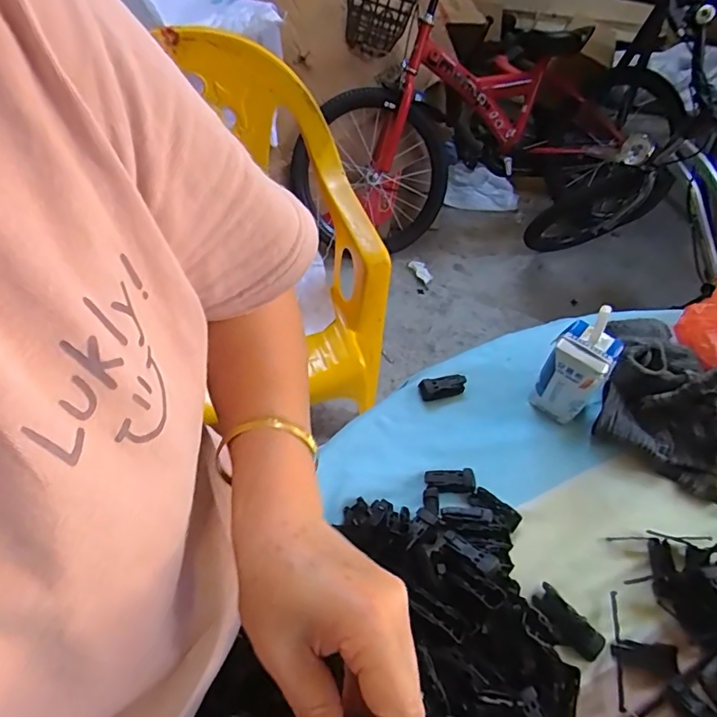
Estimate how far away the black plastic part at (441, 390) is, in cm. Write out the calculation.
Edges: (418, 390), (466, 383)
Actual size: about 5.1 cm
Apparent size = sqrt((466 - 418)^2 + (390 - 383)^2) = 49 px
Focal length: about 520 px
Depth = focal length * actual size / apparent size = 520 * 5.1 / 49 = 54.1 cm
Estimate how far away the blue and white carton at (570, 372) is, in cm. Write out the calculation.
Edges: (610, 306), (551, 417)
Actual size: about 11.9 cm
Apparent size = sqrt((610 - 551)^2 + (417 - 306)^2) = 126 px
Depth = focal length * actual size / apparent size = 520 * 11.9 / 126 = 49.1 cm
